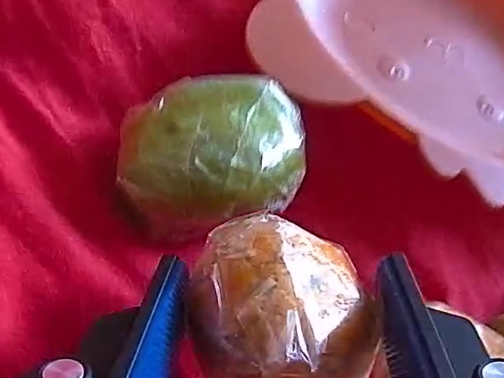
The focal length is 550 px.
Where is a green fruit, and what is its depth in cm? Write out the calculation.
Position in the image: (213, 150)
Endpoints: (117, 181), (301, 123)
Span in pixels = √((301 - 117)² + (181 - 123)²) = 193 px
Physical span ≈ 5.3 cm
Depth = focal length · physical span / span in pixels = 550 · 5.3 / 193 = 15.1 cm
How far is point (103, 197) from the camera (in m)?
0.15
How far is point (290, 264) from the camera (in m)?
0.11
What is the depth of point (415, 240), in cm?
17.2
